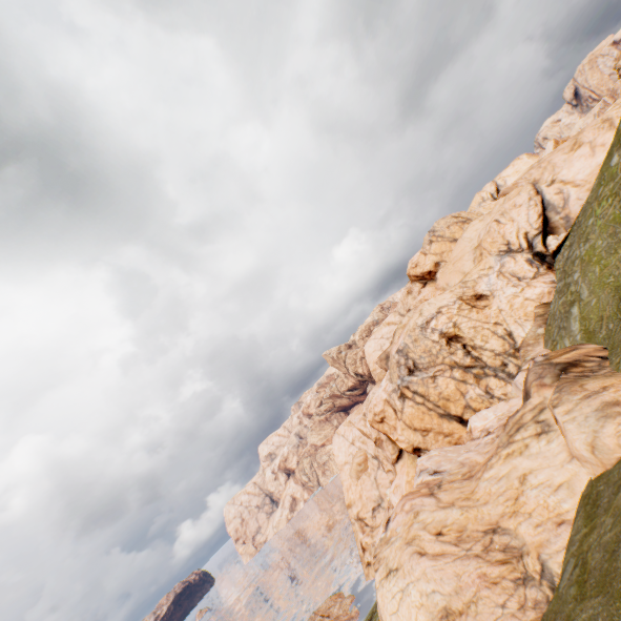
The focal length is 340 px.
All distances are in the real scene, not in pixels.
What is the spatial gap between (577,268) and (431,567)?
2405 centimetres

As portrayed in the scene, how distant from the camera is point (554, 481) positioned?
53.3 ft

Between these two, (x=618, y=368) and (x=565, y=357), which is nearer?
(x=618, y=368)

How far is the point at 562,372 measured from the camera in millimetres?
20335

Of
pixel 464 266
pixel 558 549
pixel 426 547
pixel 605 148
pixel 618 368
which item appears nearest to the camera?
pixel 558 549

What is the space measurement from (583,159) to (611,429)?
33.3 m

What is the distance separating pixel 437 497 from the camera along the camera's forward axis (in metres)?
20.5

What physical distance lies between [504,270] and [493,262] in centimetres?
203

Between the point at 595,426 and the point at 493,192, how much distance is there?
64.1 m

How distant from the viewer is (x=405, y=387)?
4102 cm

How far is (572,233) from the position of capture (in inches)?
1357

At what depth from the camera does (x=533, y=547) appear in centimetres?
1416

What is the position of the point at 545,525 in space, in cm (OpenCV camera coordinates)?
(1050, 957, 1468)

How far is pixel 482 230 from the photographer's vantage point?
43.7m

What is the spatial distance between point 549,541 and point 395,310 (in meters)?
59.4

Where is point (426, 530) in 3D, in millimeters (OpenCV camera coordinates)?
(6413, 12072, 18200)

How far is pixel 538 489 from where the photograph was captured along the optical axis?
16466mm

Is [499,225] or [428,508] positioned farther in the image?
[499,225]

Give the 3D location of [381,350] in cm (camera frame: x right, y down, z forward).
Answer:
(1512, 838, 6965)

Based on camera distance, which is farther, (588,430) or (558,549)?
(588,430)

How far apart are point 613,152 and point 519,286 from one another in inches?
575

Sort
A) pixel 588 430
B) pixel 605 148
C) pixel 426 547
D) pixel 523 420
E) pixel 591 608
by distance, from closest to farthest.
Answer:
pixel 591 608
pixel 588 430
pixel 426 547
pixel 523 420
pixel 605 148

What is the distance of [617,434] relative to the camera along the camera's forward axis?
13.8 metres
